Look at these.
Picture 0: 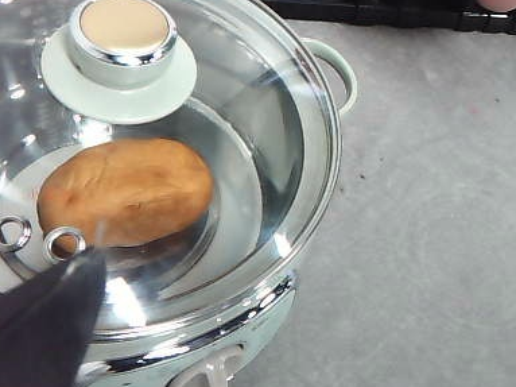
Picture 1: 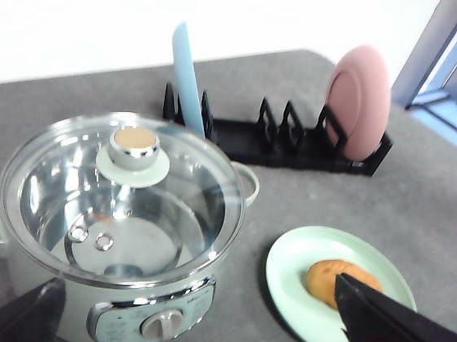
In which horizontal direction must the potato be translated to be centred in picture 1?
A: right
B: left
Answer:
B
